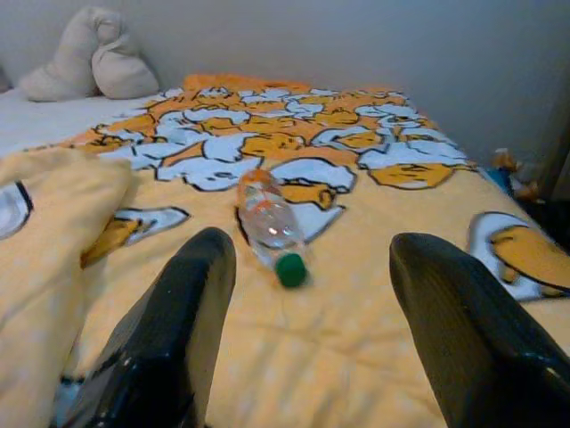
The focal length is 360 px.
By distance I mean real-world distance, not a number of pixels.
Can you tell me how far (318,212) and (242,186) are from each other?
0.10m

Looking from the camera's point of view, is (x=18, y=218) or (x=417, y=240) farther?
(x=18, y=218)

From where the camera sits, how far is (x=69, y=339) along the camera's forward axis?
29.8cm

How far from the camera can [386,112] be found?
91.7cm

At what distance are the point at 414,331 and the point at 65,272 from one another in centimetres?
33.2

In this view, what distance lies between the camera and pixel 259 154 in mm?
660

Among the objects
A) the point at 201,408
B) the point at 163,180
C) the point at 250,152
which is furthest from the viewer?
the point at 250,152

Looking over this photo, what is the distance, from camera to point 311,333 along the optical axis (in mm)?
302

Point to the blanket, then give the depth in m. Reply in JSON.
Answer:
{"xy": [374, 339], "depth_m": 0.296}

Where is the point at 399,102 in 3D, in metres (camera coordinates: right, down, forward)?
(0.337, -0.323, 1.053)

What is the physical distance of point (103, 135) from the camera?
2.664ft

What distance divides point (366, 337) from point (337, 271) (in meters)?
0.08

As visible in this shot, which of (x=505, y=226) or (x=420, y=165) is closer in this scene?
(x=505, y=226)

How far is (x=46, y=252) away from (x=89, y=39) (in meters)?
1.21

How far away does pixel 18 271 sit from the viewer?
31.9 centimetres

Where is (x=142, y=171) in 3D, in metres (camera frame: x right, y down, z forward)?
(-0.236, -0.068, 0.598)

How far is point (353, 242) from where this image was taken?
0.40 metres

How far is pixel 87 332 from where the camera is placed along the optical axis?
0.31 metres

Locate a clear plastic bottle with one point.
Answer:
[268,223]
